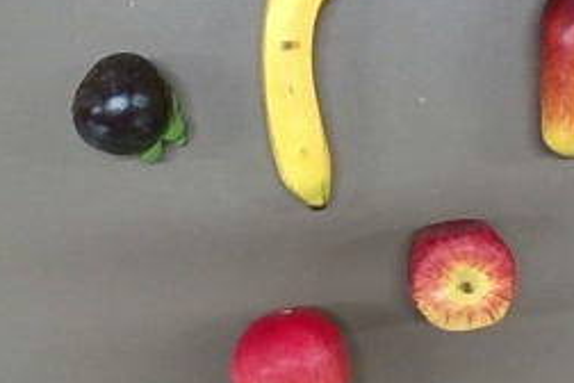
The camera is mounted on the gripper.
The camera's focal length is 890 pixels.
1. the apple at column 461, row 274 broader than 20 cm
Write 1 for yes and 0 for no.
0
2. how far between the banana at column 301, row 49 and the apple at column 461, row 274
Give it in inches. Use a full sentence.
The Euclidean distance from the banana at column 301, row 49 to the apple at column 461, row 274 measures 6.5 in.
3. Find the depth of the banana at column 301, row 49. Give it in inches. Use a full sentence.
The camera is separated from the banana at column 301, row 49 by 20.9 in.
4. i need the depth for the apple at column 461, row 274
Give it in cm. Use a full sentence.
Along the camera's viewing axis, the apple at column 461, row 274 is 52.2 cm out.
